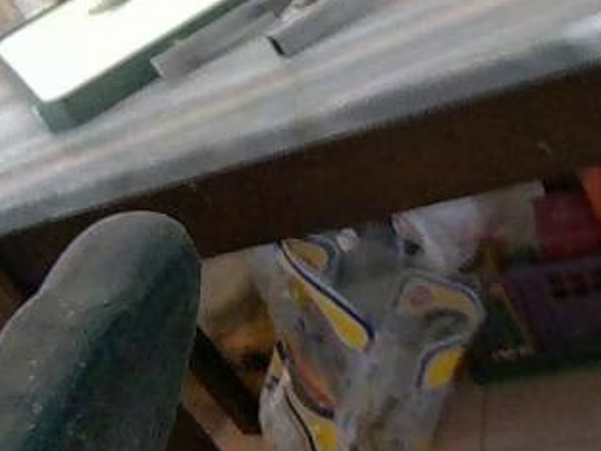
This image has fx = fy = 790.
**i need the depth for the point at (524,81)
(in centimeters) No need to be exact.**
Approximately 34 cm

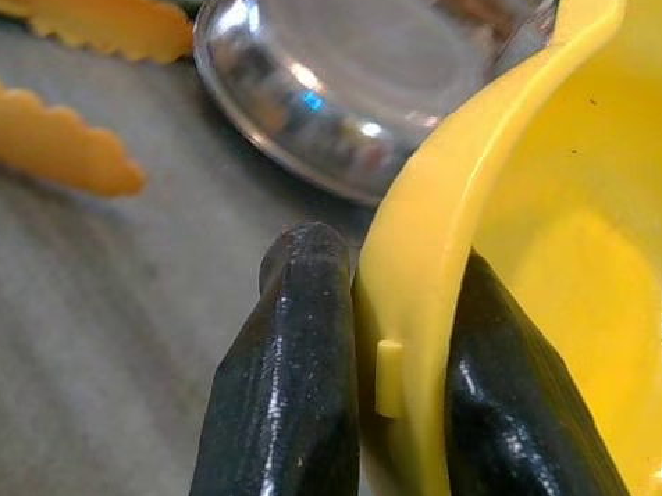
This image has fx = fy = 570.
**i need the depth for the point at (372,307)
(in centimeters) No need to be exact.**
Approximately 7 cm

